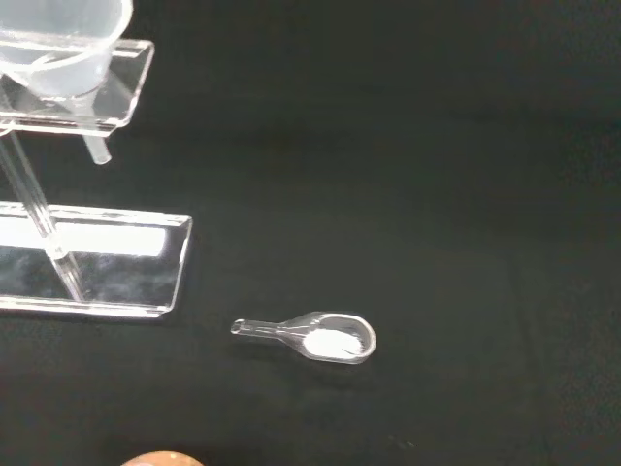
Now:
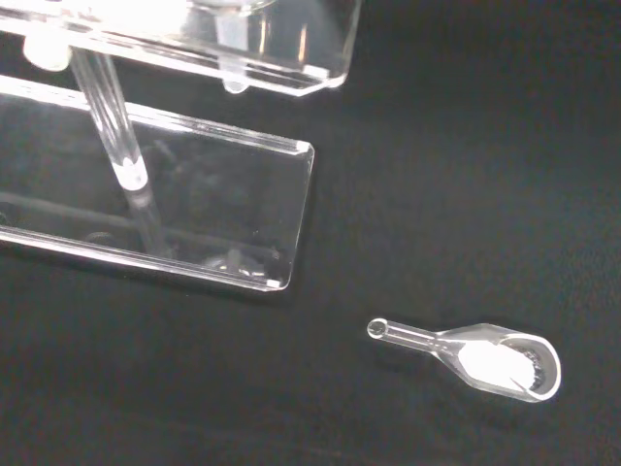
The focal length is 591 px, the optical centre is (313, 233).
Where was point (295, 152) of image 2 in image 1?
[179, 224]
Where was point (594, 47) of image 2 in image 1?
[396, 132]
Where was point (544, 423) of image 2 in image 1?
[371, 381]
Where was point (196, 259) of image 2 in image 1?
[103, 300]
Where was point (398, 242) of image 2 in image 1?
[256, 271]
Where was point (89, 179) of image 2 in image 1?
[25, 256]
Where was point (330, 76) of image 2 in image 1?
[122, 120]
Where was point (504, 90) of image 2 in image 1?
[331, 167]
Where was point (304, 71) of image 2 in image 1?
[108, 121]
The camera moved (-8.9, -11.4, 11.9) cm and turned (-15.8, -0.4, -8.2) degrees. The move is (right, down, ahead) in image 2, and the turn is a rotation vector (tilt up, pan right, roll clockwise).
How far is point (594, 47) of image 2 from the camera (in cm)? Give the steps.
Same point in image 1: (396, 132)
Lens distortion: small
Corrected for the turn = (396, 132) rotated by (15.8, 0.4, 8.2) degrees = (435, -33)
Disparity in x = 435 - 594 = -159 px
Pixels from centre = 435 - 313 = 122 px
Depth = (focal length · move right - pixels from centre · move ahead) / disparity = (591 · (-8.9) - 122 · 11.9) / (-159) = (-5259.9 - 1451.8) / (-159) = -6711.7 / (-159) = 42.2 cm
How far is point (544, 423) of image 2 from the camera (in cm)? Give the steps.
Same point in image 1: (371, 381)
Lens distortion: small
Corrected for the turn = (371, 381) rotated by (15.8, 0.4, 8.2) degrees = (364, 222)
Disparity in y = 222 - 423 = -201 px
Pixels from centre = 222 - 233 = -11 px
Depth = (focal length · move down - pixels from centre · move ahead) / disparity = (591 · (-11.4) - (-11) · 11.9) / (-201) = (-6737.4 - (-130.9)) / (-201) = -6606.5 / (-201) = 32.9 cm
